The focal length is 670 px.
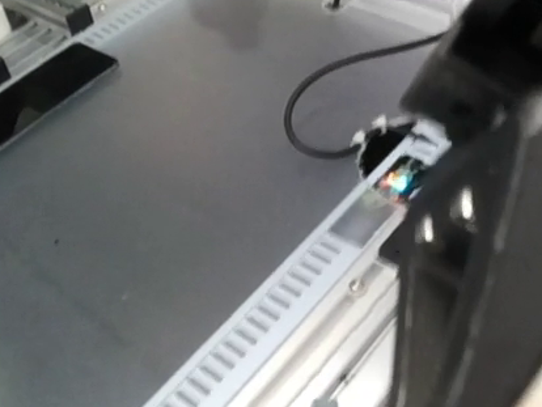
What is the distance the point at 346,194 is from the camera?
47.3 centimetres

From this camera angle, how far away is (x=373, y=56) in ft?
1.898

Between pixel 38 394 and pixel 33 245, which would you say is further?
pixel 33 245

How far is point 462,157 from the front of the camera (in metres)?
0.126

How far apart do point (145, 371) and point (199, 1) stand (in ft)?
1.387

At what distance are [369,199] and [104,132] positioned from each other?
0.773ft

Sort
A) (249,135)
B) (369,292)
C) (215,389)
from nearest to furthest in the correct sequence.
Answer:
(215,389), (369,292), (249,135)

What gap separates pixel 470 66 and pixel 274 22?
524 millimetres

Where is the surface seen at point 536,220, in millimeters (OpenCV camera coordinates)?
(36, 2, 87)

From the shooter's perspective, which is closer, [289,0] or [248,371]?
[248,371]

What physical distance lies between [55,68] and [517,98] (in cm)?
56.5

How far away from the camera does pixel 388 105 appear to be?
532mm

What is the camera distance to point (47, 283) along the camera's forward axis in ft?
1.493

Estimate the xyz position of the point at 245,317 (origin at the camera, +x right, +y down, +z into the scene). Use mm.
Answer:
(-16, 71, 415)

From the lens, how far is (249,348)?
1.310ft

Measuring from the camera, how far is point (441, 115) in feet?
0.479

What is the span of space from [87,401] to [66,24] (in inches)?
16.88

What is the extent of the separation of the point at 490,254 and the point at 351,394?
0.297 metres

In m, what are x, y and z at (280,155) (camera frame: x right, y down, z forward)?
(0.007, -0.037, 0.509)

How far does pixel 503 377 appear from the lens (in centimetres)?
8.9

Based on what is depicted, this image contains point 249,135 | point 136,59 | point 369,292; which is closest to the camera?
point 369,292

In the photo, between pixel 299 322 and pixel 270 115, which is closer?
pixel 299 322

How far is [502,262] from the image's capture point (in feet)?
0.288
